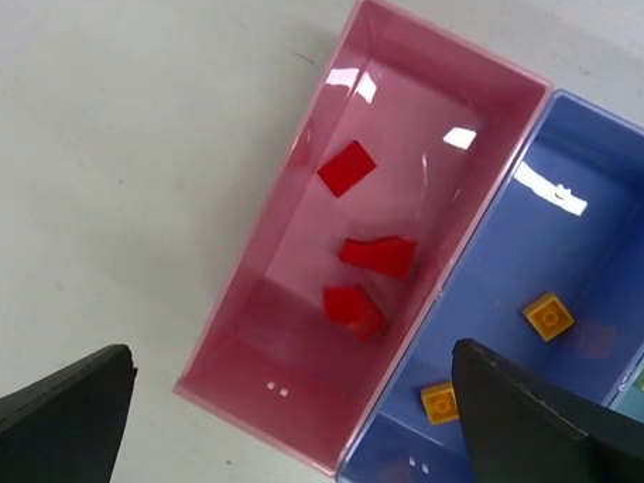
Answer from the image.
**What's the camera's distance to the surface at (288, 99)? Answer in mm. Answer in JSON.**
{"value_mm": 279}

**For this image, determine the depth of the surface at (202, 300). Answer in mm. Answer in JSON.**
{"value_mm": 294}

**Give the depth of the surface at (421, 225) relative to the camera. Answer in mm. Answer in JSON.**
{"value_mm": 274}

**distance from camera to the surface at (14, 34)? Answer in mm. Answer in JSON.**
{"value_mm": 294}

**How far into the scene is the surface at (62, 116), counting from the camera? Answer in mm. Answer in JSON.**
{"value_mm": 295}

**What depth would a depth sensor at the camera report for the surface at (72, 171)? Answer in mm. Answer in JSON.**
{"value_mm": 297}

